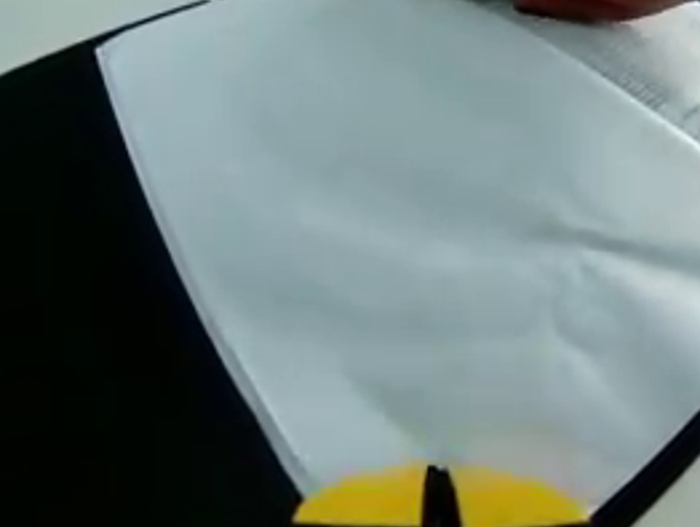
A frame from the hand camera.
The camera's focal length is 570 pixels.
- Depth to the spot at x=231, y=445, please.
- 13.4 cm, roughly.
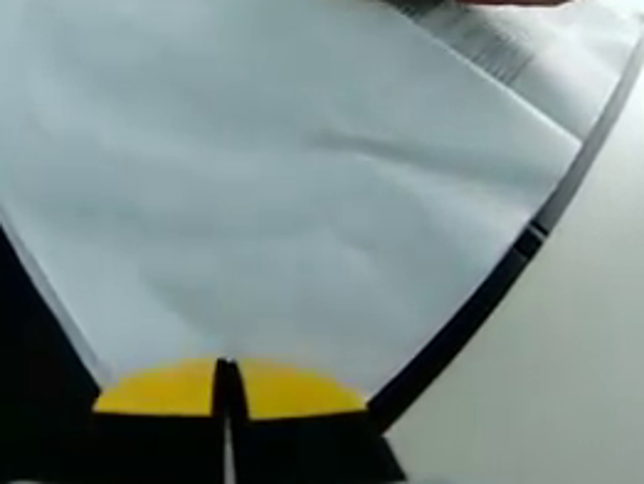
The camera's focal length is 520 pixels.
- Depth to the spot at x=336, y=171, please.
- 17.0 cm, roughly.
